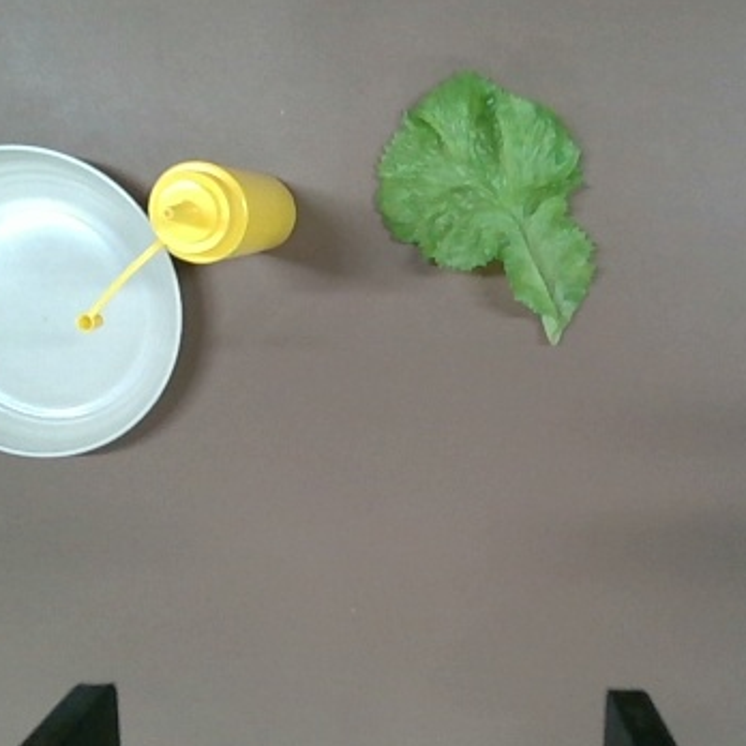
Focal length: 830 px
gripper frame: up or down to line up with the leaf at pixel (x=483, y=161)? up
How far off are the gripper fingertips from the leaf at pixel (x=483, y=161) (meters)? 0.407 metres
